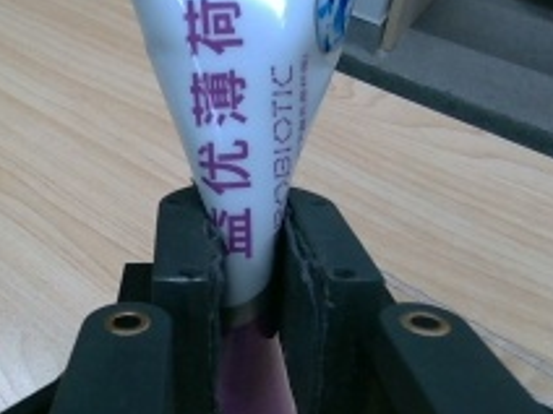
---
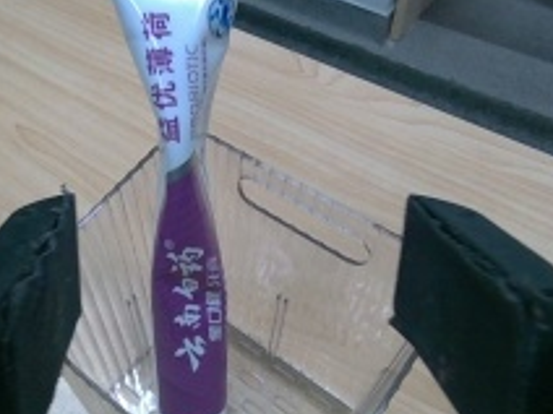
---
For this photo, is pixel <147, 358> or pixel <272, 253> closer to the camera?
pixel <272, 253>
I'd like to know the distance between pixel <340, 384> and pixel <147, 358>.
8.9 cm
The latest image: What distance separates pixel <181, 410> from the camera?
21.8 cm
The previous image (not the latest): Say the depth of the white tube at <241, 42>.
7.6 cm
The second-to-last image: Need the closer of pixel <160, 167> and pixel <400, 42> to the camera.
pixel <160, 167>
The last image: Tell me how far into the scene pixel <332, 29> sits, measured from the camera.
143.6 cm
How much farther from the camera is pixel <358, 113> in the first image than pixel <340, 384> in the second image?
7.2 cm
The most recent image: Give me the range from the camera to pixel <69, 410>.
24.9 cm
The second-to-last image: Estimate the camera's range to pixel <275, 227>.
9.1 cm
